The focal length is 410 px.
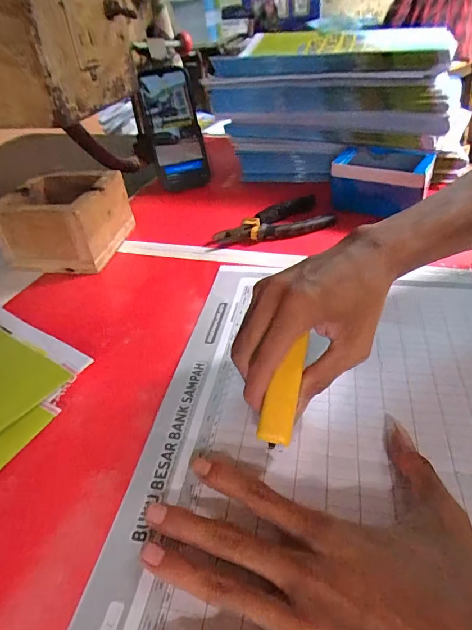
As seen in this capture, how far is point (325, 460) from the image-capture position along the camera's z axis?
264 mm

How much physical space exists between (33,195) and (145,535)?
1.398ft

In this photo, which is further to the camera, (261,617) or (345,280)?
(345,280)

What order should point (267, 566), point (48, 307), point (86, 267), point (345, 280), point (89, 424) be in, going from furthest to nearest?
point (86, 267), point (48, 307), point (89, 424), point (345, 280), point (267, 566)

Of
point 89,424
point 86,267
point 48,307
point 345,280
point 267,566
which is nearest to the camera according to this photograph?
point 267,566

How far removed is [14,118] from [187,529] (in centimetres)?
31.1

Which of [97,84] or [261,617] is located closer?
[261,617]

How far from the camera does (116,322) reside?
15.93 inches

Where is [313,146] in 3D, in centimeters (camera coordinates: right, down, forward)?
(11.8, -25.6, 61.6)

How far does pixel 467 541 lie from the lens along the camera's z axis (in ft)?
0.633

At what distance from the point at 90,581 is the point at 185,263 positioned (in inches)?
13.09

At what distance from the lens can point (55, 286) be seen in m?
0.466

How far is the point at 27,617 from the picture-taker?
211mm

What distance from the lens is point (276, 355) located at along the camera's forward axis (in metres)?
0.256

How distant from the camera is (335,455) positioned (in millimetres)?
268

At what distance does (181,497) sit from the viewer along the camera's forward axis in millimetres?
254

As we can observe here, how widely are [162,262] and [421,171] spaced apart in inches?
12.80

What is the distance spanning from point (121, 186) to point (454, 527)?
0.483 metres

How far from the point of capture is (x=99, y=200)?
46.4 cm

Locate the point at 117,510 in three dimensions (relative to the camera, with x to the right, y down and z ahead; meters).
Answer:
(-0.074, 0.121, 0.252)

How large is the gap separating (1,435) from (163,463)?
121 millimetres

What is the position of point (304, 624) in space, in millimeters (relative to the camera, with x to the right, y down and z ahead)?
(31, 138, 182)

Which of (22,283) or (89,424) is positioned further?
(22,283)
